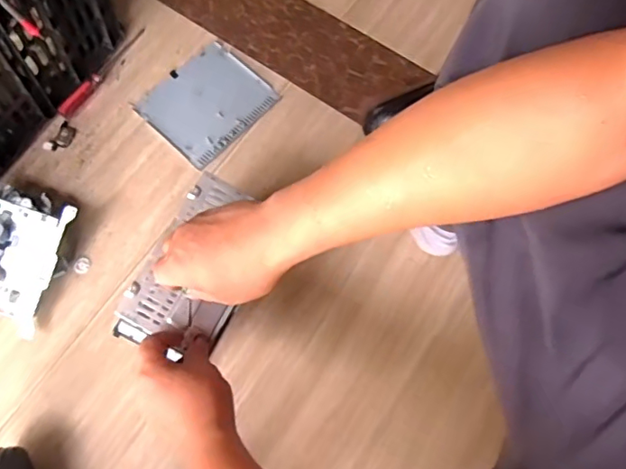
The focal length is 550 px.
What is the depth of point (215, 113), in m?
0.858
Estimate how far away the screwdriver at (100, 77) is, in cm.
85.8
